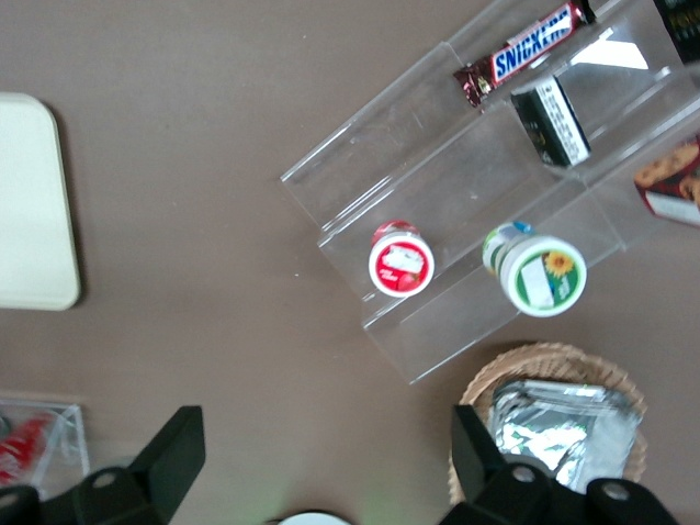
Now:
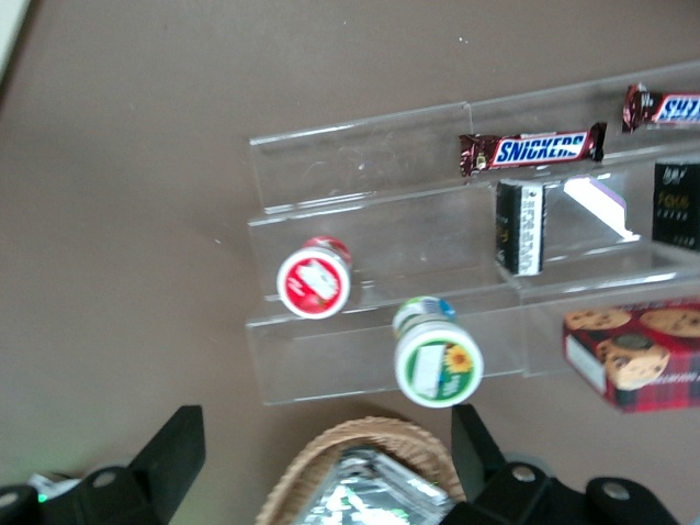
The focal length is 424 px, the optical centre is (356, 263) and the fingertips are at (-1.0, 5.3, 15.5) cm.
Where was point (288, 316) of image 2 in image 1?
[392, 303]
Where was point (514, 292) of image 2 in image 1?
[575, 183]
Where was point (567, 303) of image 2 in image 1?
[630, 166]
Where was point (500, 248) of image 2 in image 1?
[543, 151]
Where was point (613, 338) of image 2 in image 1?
[691, 173]
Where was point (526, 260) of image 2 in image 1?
[572, 149]
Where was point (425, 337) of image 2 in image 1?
[520, 260]
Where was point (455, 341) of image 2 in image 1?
[547, 249]
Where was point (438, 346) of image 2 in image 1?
[535, 260]
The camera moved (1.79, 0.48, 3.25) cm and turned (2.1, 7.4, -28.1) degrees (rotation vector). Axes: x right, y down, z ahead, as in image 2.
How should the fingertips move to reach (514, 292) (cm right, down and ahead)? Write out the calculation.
Match in image 1: (575, 183)
Lens distortion: small
With the camera's turn undone = (575, 183) rotated by (-2.1, -7.4, 28.1) degrees = (518, 296)
Parallax in x = 518 - 514 = 4 px, too small to triangulate
Depth by eye ≈ 35.5 cm
Right of the camera = (x - centre x) × depth / focal length = (514 - 356) × 35.5 / 424 = 13.2 cm
Down from the camera = (y - centre y) × depth / focal length = (292 - 263) × 35.5 / 424 = 2.4 cm
Offset = (right, down, depth) - fingertips = (13.2, 2.4, 35.5) - (-1.0, 5.3, 15.5) = (14.2, -2.9, 20.0) cm
Is that point where the fingertips would close? no
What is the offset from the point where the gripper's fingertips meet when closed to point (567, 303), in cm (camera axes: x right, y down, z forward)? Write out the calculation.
Match in image 1: (630, 166)
Lens distortion: small
With the camera's turn undone = (630, 166) rotated by (-2.1, -7.4, 28.1) degrees = (568, 305)
Parallax in y = 305 - 303 = 2 px, too small to triangulate
Depth by eye ≈ 34.5 cm
Right of the camera = (x - centre x) × depth / focal length = (567 - 356) × 34.5 / 424 = 17.2 cm
Down from the camera = (y - centre y) × depth / focal length = (303 - 263) × 34.5 / 424 = 3.3 cm
Offset = (right, down, depth) - fingertips = (17.2, 3.3, 34.5) - (-1.0, 5.3, 15.5) = (18.2, -2.0, 19.0) cm
Is that point where the fingertips would close? no
